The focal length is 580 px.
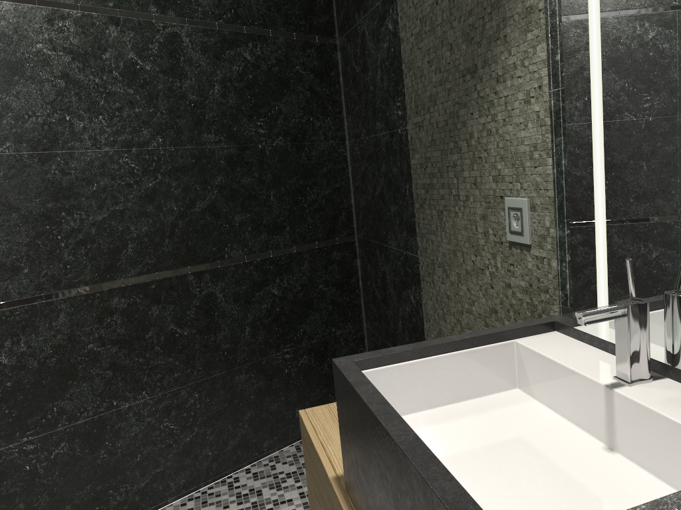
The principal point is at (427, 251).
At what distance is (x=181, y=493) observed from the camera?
2729mm

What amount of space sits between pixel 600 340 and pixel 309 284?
2.17 metres

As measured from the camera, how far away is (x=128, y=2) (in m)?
2.46

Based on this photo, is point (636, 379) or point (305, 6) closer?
point (636, 379)

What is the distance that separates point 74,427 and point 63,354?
31 centimetres

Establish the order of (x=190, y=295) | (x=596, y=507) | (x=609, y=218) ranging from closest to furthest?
1. (x=596, y=507)
2. (x=609, y=218)
3. (x=190, y=295)

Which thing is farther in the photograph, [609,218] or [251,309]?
[251,309]

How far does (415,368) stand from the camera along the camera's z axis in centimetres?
135

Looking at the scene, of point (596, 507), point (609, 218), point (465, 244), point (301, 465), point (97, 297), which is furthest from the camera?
point (301, 465)

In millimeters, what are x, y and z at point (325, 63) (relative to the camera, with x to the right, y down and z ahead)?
(-568, -1046, 3241)

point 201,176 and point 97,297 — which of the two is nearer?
point 97,297

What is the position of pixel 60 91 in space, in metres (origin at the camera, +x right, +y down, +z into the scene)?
(-1.44, -0.63, 2.29)

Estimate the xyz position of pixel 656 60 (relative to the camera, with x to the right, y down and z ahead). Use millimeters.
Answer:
(419, -349, 1063)

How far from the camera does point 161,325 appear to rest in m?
2.62

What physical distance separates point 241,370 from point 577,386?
7.07ft

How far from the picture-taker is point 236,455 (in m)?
2.94

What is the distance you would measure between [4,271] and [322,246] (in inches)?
58.7

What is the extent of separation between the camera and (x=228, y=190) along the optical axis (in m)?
2.84

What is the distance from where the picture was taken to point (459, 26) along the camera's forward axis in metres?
1.87

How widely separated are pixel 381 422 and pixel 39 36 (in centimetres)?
218

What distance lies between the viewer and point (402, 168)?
101 inches

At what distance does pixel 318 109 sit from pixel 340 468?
224 centimetres

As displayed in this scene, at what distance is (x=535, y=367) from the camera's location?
136cm
